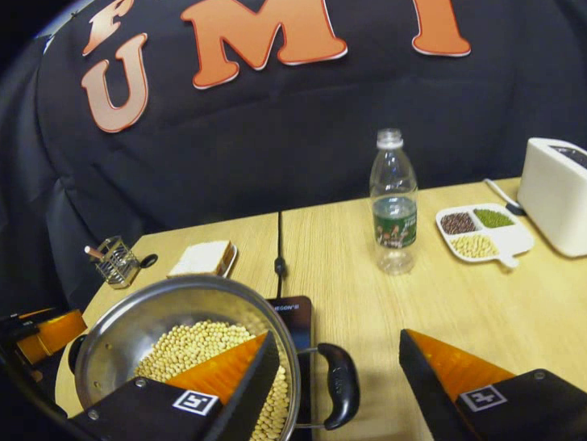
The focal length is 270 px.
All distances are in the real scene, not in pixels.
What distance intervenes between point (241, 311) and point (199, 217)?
0.53m

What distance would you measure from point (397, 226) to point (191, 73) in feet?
1.85

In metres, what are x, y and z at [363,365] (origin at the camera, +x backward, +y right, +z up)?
(-0.232, 0.069, -0.179)

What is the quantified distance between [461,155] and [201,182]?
2.227 ft

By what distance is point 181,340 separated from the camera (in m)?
0.25

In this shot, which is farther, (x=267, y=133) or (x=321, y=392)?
(x=267, y=133)

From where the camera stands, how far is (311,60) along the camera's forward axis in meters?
0.46

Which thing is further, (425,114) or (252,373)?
(425,114)

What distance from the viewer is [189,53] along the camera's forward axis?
438mm

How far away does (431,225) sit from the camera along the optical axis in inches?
16.46

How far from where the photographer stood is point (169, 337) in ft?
0.85

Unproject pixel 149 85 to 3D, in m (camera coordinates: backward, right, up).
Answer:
(-0.483, -0.374, 0.372)

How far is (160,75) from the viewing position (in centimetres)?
46.7

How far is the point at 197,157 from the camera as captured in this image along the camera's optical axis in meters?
0.60

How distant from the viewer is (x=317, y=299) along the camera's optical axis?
1.132ft

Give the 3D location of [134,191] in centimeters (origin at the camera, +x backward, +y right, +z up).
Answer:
(-68.8, -50.0, 10.0)

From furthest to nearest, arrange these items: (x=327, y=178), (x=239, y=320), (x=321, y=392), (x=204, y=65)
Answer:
1. (x=327, y=178)
2. (x=204, y=65)
3. (x=239, y=320)
4. (x=321, y=392)

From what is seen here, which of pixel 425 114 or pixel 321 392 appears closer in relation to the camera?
pixel 321 392

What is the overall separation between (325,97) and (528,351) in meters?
0.62

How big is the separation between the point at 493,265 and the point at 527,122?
1.758 feet

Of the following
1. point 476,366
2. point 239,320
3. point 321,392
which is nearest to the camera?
point 476,366

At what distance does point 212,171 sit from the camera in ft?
2.05

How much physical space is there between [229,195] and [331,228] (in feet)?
1.03
